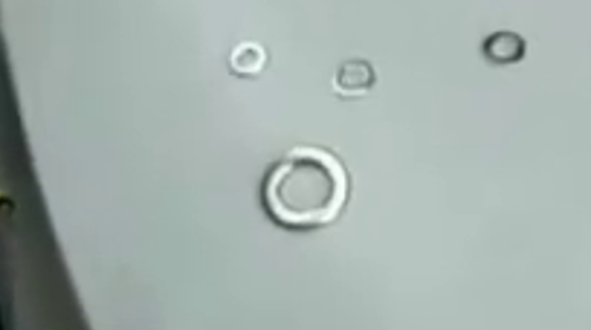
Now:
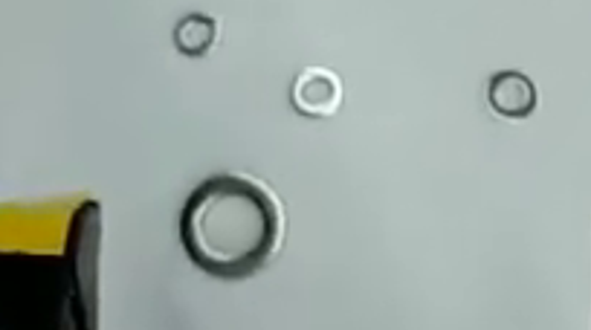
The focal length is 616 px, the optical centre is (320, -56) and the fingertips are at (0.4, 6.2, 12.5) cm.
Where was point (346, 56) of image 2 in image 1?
[370, 49]
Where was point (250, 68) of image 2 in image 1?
[295, 74]
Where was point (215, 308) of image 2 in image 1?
[303, 258]
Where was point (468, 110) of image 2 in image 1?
[473, 64]
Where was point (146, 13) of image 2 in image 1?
[200, 55]
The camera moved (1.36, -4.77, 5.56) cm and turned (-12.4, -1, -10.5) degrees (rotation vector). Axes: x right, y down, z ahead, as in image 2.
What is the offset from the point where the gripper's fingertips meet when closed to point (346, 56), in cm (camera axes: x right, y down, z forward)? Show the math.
In image 1: (370, 49)
Lens distortion: small
With the camera's turn undone = (370, 49) rotated by (12.4, 1, 10.5) degrees = (372, -76)
Shift in y = -76 - 56 = -132 px
Pixels from centre = -76 - (-56) = -20 px
Depth = (focal length × move down - pixels from centre × move ahead) / shift = (616 × (-4.77) - (-20) × 5.56) / (-132) = (-2938.32 - (-111.2)) / (-132) = -2827.12 / (-132) = 21.4 cm
Right of the camera = (x - centre x) × depth / focal length = (346 - 320) × 21.4 / 616 = 0.9 cm
Down from the camera = (y - centre y) × depth / focal length = (56 - (-56)) × 21.4 / 616 = 3.9 cm
From the fingertips = (right, down, depth) - fingertips = (0.9, 3.9, 21.4) - (0.4, 6.2, 12.5) = (0.5, -2.3, 8.9) cm
Between the fingers? no
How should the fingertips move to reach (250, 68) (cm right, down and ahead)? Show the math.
In image 1: (295, 74)
Lens distortion: small
With the camera's turn undone = (295, 74) rotated by (12.4, 1, 10.5) degrees = (295, -66)
Shift in y = -66 - 68 = -134 px
Pixels from centre = -66 - (-56) = -10 px
Depth = (focal length × move down - pixels from centre × move ahead) / shift = (616 × (-4.77) - (-10) × 5.56) / (-134) = (-2938.32 - (-55.6)) / (-134) = -2882.72 / (-134) = 21.5 cm
Right of the camera = (x - centre x) × depth / focal length = (250 - 320) × 21.5 / 616 = -2.4 cm
Down from the camera = (y - centre y) × depth / focal length = (68 - (-56)) × 21.5 / 616 = 4.3 cm
From the fingertips = (right, down, depth) - fingertips = (-2.4, 4.3, 21.5) - (0.4, 6.2, 12.5) = (-2.8, -1.9, 9.0) cm
Between the fingers? no
